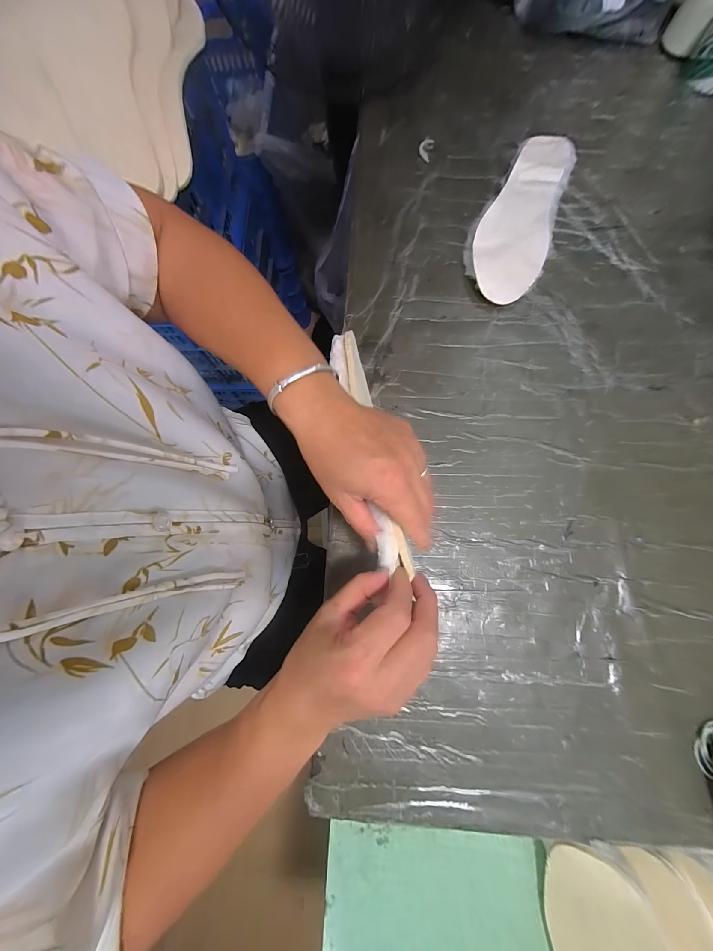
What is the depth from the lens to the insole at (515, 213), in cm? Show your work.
Opposite edges: (547, 135), (490, 303)
Physical size parallel to the image plane ≈ 23.8 cm
Size in the image = √((547 − 490)² + (303 − 135)²) = 177 px
Focal length ≈ 320 px
Distance = focal length × physical size / size in the image = 320 × 23.8 / 177 = 43.0 cm
